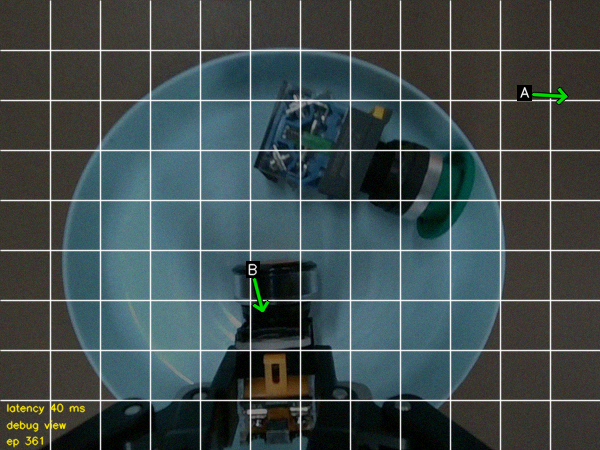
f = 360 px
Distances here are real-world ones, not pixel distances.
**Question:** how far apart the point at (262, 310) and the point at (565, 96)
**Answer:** 16.4 centimeters

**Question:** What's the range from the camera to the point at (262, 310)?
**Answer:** 14.4 centimeters

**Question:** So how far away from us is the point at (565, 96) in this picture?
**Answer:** 16.3 centimeters

